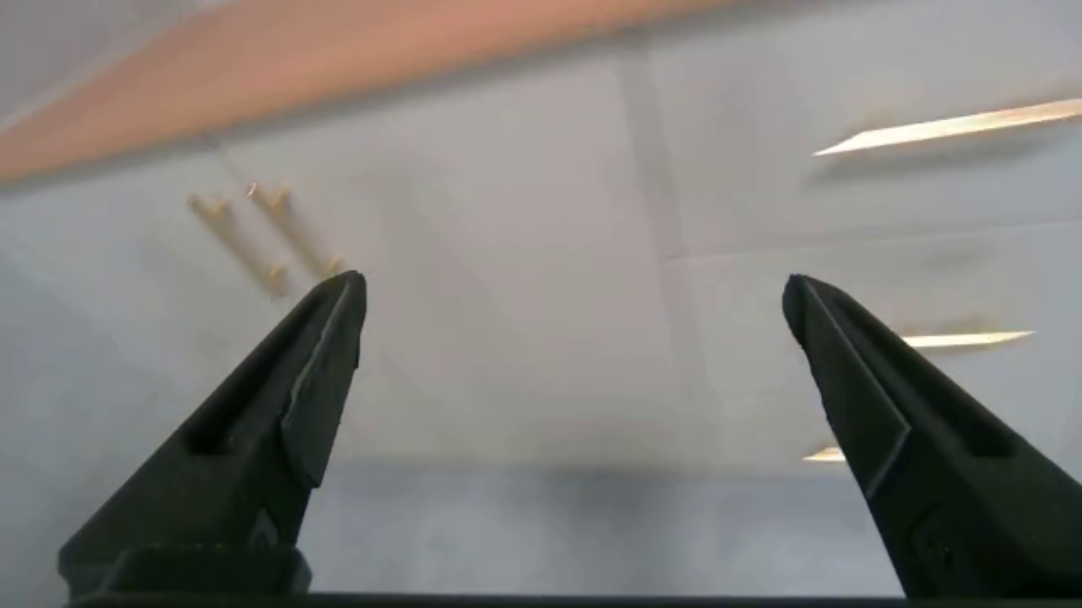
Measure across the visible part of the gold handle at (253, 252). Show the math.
Actual span ≈ 12.4 cm
Edge pixels: (210, 206), (286, 289)
Span in pixels = √((286 − 210)² + (289 − 206)²) = 113 px
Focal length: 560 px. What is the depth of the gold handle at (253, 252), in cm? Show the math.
Distance from the camera = focal length × actual span / span in pixels = 560 × 12.4 / 113 = 61.5 cm
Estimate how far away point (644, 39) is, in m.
0.395
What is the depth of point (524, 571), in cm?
88.1
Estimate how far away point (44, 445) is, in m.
0.747
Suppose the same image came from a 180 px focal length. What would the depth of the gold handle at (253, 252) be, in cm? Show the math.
Distance from the camera = focal length × actual span / span in pixels = 180 × 12.4 / 113 = 19.8 cm
